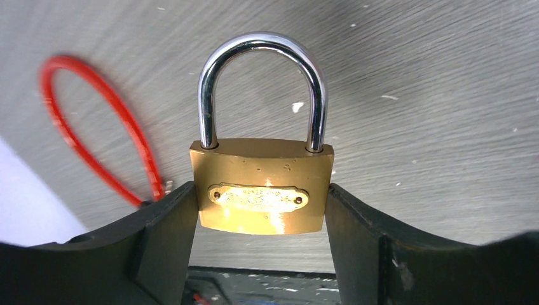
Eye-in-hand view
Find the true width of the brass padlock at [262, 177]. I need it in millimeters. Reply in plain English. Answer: The brass padlock at [262, 177] is approximately 55mm in width.
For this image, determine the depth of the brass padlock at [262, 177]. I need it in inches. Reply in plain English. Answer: The estimated depth of the brass padlock at [262, 177] from the camera is 5.0in.
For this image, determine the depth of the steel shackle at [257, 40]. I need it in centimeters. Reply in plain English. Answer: The estimated depth of the steel shackle at [257, 40] from the camera is 10.4cm.
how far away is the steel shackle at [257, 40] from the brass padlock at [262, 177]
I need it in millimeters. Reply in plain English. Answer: The straight-line distance between the brass padlock at [262, 177] and the steel shackle at [257, 40] is 59mm.
